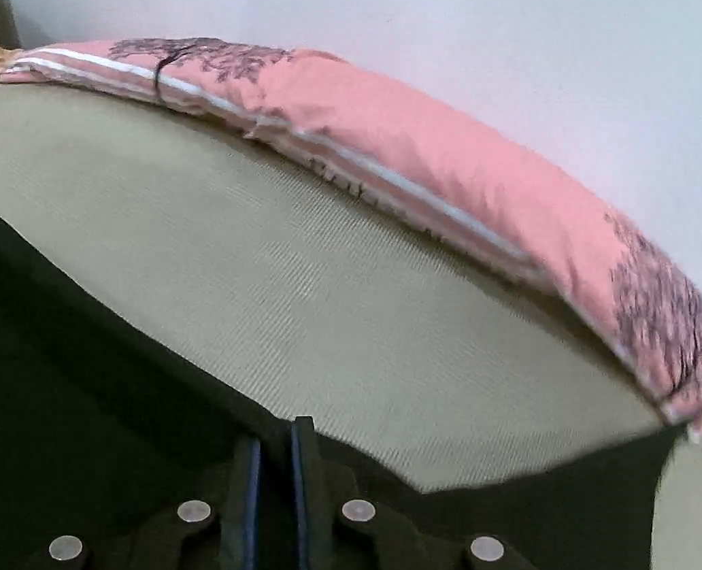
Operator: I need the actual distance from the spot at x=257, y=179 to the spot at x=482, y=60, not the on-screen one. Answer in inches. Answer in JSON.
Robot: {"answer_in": 11}
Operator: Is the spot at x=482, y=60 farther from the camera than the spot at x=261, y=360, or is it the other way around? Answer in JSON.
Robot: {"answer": "spot at x=482, y=60"}
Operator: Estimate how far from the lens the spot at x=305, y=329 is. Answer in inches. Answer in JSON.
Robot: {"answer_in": 11}
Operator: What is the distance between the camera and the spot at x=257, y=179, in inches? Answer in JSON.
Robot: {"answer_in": 14}
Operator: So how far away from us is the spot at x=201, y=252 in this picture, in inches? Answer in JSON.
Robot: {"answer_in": 12}
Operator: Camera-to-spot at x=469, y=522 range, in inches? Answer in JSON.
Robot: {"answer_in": 7}
